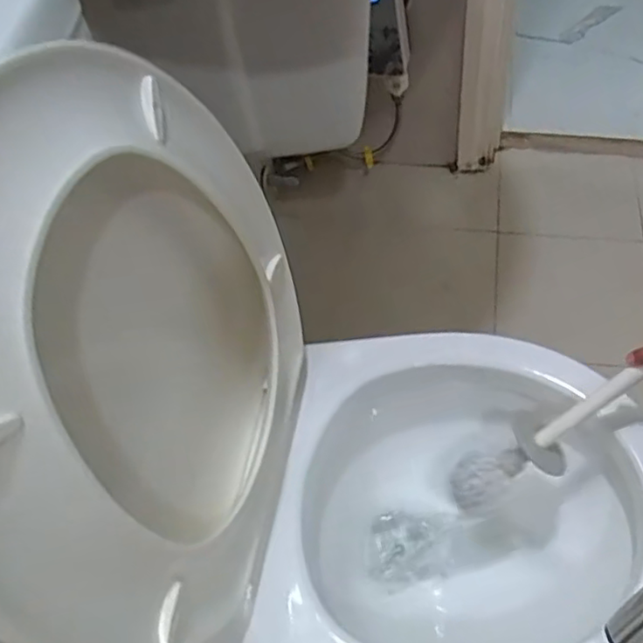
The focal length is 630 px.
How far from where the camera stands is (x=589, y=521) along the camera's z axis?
67.5 cm

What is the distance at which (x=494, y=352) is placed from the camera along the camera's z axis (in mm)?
658

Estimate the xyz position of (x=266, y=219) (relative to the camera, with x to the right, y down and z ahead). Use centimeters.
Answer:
(-4.3, -9.0, 56.5)

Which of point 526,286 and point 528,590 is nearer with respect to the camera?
point 528,590

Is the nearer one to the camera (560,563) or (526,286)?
(560,563)

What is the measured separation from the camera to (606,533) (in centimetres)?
65.4

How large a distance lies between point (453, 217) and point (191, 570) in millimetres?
1064

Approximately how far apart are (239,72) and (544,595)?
687 millimetres

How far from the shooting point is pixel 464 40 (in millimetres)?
1121

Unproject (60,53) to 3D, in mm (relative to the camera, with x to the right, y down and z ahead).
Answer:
(-127, -135, 342)

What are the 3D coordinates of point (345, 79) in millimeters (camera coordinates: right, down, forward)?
(38, -325, 840)

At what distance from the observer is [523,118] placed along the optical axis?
1.340m

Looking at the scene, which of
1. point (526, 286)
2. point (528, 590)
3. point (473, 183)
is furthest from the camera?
point (473, 183)

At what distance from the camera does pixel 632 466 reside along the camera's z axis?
1.828 feet

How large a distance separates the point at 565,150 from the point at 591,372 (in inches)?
34.61

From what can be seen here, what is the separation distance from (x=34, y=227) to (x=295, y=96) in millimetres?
576

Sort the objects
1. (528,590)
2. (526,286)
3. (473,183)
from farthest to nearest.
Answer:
(473,183), (526,286), (528,590)

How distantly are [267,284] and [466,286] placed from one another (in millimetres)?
777

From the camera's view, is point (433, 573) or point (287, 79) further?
point (287, 79)

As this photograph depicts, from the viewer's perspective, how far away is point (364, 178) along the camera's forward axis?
1351 mm

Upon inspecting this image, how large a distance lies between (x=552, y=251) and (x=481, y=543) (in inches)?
28.21

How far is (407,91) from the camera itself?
119.1 cm

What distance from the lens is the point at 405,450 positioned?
0.793 m
